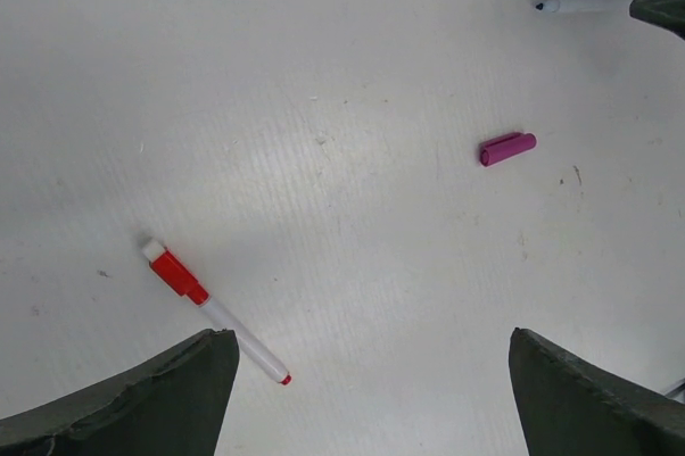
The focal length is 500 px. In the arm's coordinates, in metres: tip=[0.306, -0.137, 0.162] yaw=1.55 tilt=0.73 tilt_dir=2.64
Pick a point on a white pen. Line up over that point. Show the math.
White pen: at (167, 267)
Going straight down, the gripper lands at: (274, 244)
Error right in the image ~ -0.057 m
Error up in the image ~ -0.005 m
Image right, in the arm's axes = (cos(yaw), sin(yaw)) = (cos(1.55), sin(1.55)) = (0.021, 1.000)
Image up, in the arm's axes = (-sin(yaw), cos(yaw)) = (-1.000, 0.021)
Move = error right * image right + error up * image up = -0.057 * (0.021, 1.000) + (-0.005) * (-1.000, 0.021) = (0.004, -0.057) m
Target = tip + move = (0.306, -0.137) + (0.004, -0.057) = (0.310, -0.194) m
Distance to move = sqrt(0.004**2 + (-0.057)**2) = 0.057 m
Lined up to begin with (within 0.02 m)? 0.057 >= 0.02, so no
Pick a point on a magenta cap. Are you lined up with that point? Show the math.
Magenta cap: at (513, 142)
Going straight down, the gripper lands at: (274, 244)
Error right in the image ~ 0.160 m
Error up in the image ~ 0.057 m
Image right, in the arm's axes = (cos(yaw), sin(yaw)) = (cos(1.55), sin(1.55)) = (0.021, 1.000)
Image up, in the arm's axes = (-sin(yaw), cos(yaw)) = (-1.000, 0.021)
Move = error right * image right + error up * image up = 0.160 * (0.021, 1.000) + 0.057 * (-1.000, 0.021) = (-0.054, 0.161) m
Target = tip + move = (0.306, -0.137) + (-0.054, 0.161) = (0.252, 0.024) m
Distance to move = sqrt((-0.054)**2 + 0.161**2) = 0.170 m
Lined up (within 0.02 m)? 0.170 >= 0.02, so no
